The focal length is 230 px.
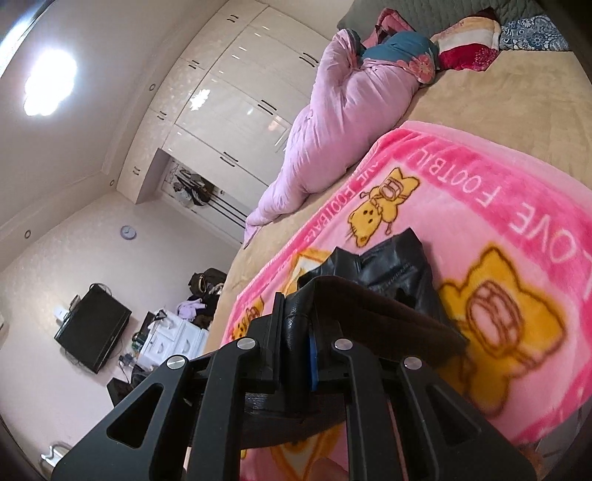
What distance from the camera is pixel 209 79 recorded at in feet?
6.941

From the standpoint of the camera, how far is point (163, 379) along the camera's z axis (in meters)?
0.055

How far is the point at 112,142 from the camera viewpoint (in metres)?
2.112

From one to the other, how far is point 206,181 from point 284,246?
281.4 centimetres

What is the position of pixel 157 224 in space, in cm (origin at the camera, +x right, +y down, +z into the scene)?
(-206.1, -28.5, 298.2)

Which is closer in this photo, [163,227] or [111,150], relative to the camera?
[111,150]

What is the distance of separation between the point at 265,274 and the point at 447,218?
2.510ft

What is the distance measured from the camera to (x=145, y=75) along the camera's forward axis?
1.727 m

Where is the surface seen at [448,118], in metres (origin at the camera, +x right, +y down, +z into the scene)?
(0.420, -0.338, 0.442)

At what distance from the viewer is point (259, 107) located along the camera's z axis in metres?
2.352

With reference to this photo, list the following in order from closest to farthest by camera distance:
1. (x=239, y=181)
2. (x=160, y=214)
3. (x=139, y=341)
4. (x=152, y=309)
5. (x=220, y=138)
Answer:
(x=139, y=341) < (x=152, y=309) < (x=220, y=138) < (x=239, y=181) < (x=160, y=214)

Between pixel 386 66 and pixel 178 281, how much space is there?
2.931 m

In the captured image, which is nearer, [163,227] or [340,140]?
[340,140]

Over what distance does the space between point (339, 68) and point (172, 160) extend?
322.6 cm

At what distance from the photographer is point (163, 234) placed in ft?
9.646

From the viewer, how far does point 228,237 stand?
3.852 m

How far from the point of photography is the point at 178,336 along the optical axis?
1724 mm

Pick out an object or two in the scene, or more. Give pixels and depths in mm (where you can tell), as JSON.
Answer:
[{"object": "television", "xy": [93, 329]}, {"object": "blanket", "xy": [481, 207], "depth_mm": 248}]
